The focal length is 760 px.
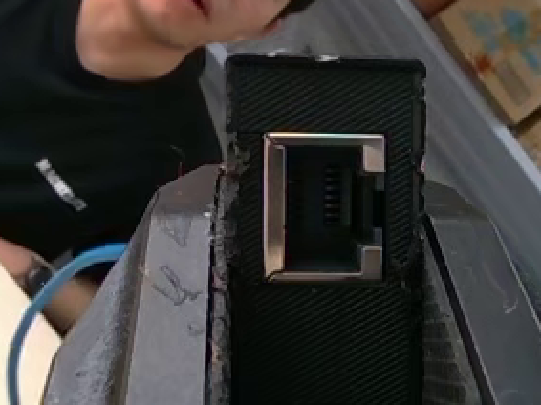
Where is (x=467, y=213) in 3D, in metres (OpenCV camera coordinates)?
(0.022, 0.001, 0.086)

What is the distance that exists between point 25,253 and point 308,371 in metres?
0.797

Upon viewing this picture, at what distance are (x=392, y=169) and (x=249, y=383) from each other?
0.026 meters

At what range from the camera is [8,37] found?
777 millimetres

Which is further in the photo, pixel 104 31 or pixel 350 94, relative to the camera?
pixel 104 31

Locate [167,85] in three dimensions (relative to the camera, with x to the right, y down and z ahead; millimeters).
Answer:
(-117, -133, 844)

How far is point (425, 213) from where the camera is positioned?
0.082m

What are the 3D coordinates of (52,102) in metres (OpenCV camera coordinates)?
(-0.234, -0.108, 0.795)

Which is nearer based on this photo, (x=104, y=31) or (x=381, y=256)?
(x=381, y=256)

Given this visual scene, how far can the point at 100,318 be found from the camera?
0.072 metres

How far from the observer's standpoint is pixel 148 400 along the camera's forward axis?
6.2 centimetres

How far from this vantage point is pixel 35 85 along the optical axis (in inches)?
31.00

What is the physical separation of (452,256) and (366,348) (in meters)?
0.013

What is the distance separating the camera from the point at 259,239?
3.10 inches

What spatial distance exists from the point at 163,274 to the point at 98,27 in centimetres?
75.6

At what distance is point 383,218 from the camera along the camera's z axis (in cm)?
7.9

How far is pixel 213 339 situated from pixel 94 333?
0.011m

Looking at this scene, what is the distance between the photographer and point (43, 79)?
0.789 metres

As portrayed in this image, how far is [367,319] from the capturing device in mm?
79

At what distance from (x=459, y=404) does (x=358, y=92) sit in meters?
0.033
